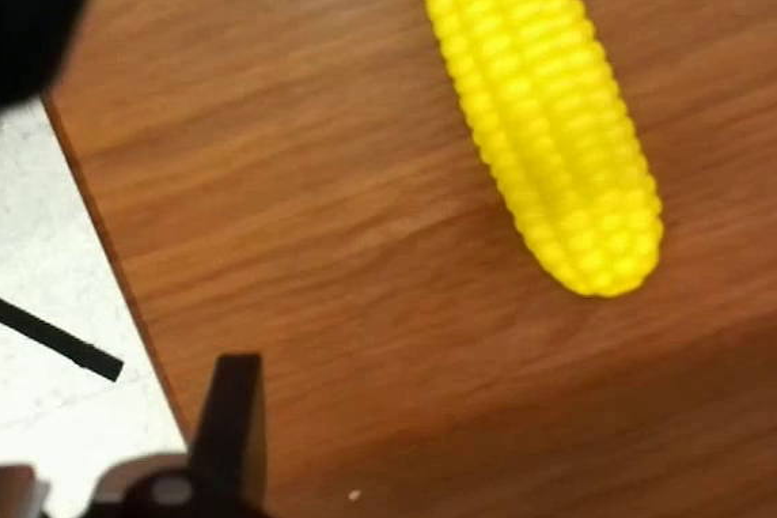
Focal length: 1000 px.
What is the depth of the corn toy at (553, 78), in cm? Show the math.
True span ≈ 3.0 cm
Edge pixels: (464, 113), (606, 58)
Span in pixels = √((606 - 464)² + (113 - 58)²) = 152 px
Distance = focal length × true span / span in pixels = 1000 × 3.0 / 152 = 19.7 cm
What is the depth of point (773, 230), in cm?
22.4
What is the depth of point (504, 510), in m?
0.245
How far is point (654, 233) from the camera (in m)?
0.207
